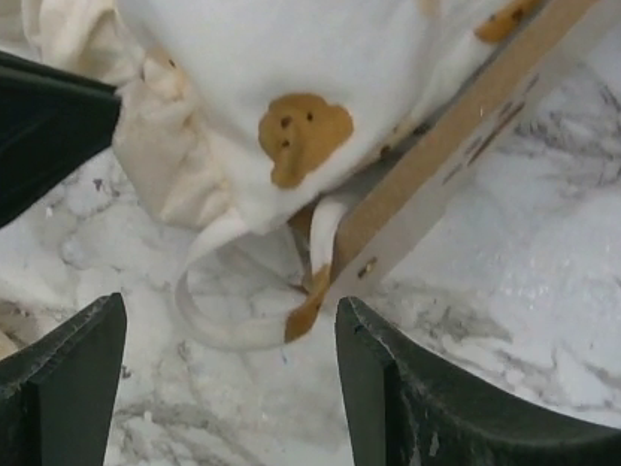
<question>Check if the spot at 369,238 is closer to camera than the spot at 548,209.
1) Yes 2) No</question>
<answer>1</answer>
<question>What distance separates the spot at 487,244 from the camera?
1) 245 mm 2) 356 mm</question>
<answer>2</answer>
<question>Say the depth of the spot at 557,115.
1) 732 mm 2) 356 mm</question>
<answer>2</answer>
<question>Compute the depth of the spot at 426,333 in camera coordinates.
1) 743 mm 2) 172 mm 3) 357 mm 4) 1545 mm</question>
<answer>3</answer>
